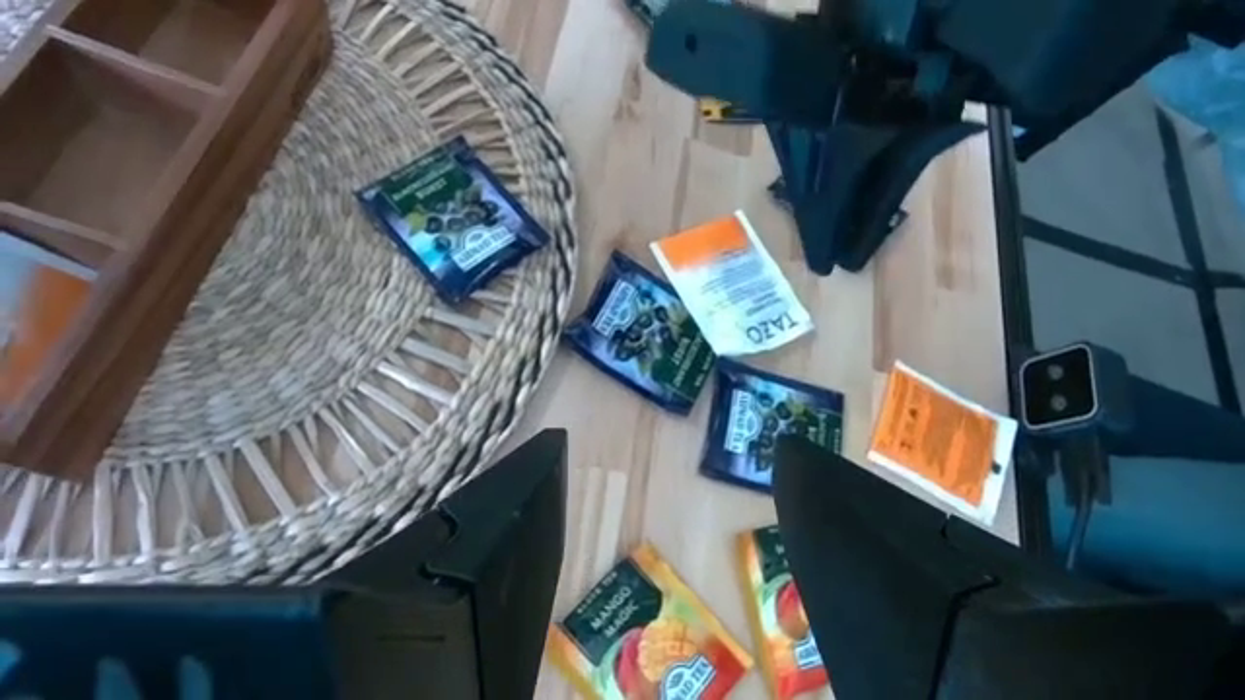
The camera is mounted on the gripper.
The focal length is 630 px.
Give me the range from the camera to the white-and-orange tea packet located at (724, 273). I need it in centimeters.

35.5 cm

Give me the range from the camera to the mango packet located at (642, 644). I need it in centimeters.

27.5 cm

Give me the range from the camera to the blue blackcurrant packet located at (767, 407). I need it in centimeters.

33.1 cm

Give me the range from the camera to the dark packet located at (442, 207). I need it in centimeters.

31.5 cm

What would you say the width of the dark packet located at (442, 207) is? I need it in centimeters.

7.4 cm

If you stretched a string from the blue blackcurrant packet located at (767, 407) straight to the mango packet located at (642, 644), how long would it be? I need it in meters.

0.132 m

